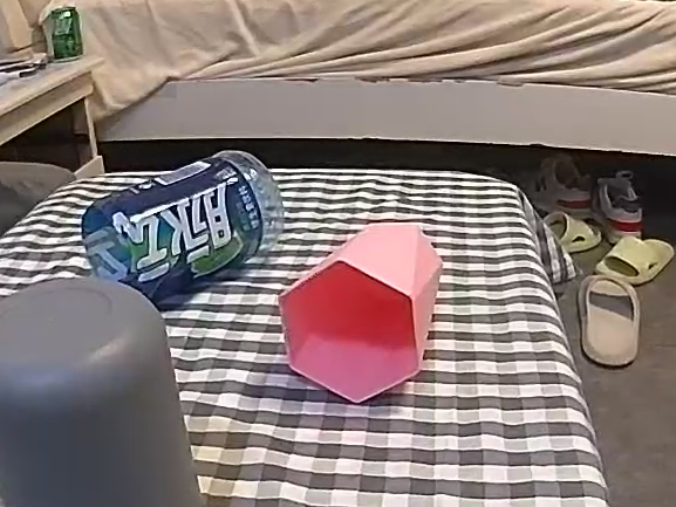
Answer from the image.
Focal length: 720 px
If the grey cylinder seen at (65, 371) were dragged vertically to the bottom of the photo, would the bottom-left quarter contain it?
Yes.

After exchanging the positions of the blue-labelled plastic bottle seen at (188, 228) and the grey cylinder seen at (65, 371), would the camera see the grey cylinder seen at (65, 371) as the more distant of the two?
Yes.

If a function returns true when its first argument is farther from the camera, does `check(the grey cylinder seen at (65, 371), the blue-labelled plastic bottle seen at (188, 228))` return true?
No.

